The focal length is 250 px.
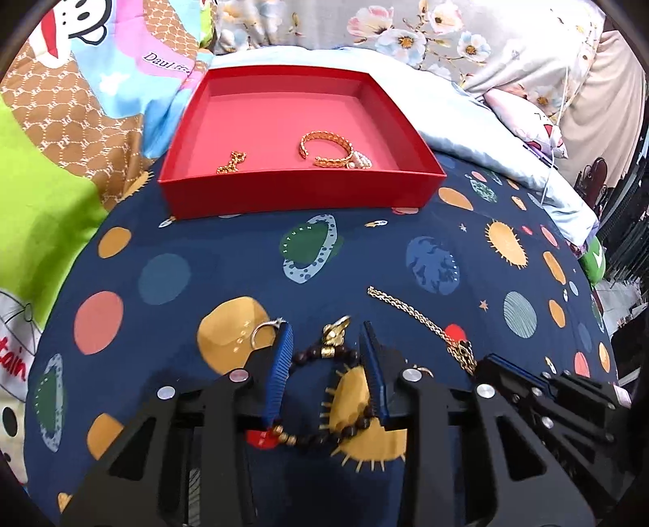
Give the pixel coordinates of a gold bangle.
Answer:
(325, 149)

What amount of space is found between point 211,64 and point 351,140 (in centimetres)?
58.4

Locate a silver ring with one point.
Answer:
(264, 333)

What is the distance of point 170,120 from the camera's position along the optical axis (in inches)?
10.25

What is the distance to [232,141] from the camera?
0.783 ft

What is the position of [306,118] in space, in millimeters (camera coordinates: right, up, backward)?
(-23, 184, -279)

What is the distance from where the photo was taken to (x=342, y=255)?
0.597 feet

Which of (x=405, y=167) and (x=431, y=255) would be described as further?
(x=405, y=167)

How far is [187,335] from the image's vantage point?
12.7 centimetres

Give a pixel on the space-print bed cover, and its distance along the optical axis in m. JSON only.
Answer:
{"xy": [365, 252], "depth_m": 0.186}

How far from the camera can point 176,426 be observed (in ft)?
0.17

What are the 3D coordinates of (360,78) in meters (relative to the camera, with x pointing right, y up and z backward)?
(0.055, 0.285, -0.305)

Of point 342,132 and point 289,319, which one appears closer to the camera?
point 289,319

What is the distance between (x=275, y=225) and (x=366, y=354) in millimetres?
128

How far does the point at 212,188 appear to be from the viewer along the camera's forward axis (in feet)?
0.53

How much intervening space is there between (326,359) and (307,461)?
61mm

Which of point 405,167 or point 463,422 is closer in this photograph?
point 463,422

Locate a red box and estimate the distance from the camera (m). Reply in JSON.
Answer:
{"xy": [300, 194], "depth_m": 0.190}

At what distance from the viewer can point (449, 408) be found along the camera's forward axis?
0.203 ft

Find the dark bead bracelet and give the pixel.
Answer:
[319, 353]

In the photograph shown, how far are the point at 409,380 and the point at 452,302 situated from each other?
0.405ft

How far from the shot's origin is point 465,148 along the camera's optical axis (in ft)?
1.13
